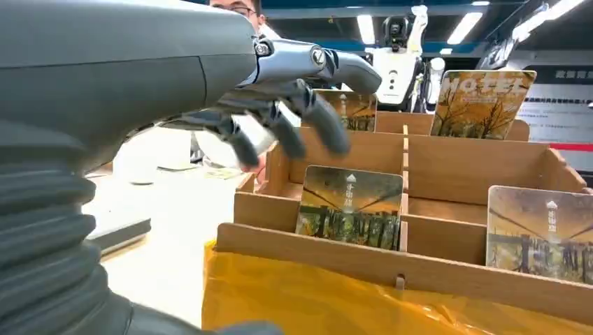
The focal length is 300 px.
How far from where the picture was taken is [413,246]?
0.523 ft

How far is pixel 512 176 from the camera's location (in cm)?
22.9

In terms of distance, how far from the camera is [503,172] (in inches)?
9.08

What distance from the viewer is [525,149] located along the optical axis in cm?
22.2

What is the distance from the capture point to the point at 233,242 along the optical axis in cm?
15.8

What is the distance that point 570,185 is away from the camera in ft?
0.600

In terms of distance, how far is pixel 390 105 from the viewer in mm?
1952

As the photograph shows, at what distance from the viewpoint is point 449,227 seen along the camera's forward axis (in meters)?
0.153

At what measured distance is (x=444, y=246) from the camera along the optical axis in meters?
0.156
